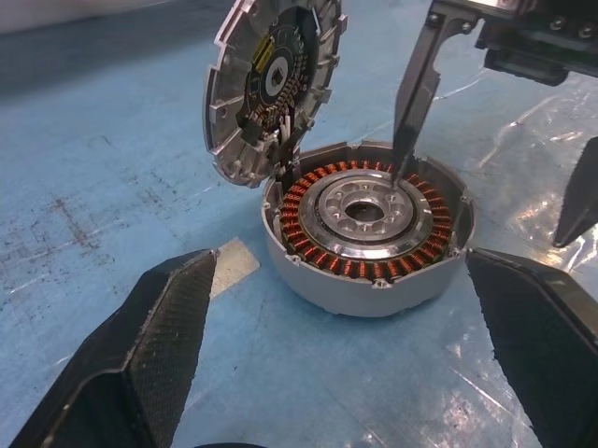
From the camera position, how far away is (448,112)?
277 millimetres

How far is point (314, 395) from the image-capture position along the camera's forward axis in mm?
138

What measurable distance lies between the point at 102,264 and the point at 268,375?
10.5cm

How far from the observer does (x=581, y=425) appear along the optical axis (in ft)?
0.201

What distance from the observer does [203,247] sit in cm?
19.1

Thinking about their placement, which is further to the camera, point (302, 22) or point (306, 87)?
point (306, 87)

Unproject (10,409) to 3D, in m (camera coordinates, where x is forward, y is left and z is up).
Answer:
(0.140, 0.111, -0.069)

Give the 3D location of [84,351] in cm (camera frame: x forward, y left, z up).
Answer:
(6.1, 3.6, -2.1)

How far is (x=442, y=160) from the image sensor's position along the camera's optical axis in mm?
237

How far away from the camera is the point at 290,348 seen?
15.1 cm

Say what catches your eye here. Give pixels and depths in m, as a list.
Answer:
- lid (272, 84): 0.146 m
- motor housing (366, 245): 0.152 m

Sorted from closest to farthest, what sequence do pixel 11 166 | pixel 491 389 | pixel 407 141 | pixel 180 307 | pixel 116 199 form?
1. pixel 180 307
2. pixel 491 389
3. pixel 407 141
4. pixel 116 199
5. pixel 11 166

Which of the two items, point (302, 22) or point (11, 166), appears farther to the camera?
point (11, 166)

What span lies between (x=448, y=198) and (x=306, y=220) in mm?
68

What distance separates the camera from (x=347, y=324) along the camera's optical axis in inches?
6.22

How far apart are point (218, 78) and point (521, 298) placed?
0.321 ft

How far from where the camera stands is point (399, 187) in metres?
0.175

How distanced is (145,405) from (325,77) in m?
0.156
